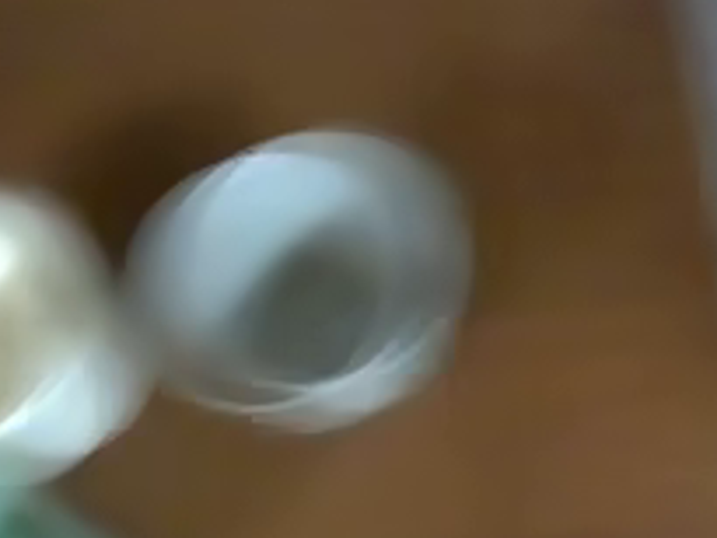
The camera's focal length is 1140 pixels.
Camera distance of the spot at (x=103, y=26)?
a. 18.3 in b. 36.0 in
a.
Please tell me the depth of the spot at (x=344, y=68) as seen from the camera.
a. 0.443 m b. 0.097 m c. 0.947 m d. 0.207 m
a.
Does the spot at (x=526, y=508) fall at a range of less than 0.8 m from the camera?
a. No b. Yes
b.
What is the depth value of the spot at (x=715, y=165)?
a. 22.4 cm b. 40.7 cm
b.
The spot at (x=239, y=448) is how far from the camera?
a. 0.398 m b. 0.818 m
a.
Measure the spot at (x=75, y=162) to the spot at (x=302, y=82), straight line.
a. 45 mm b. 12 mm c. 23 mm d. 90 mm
d.
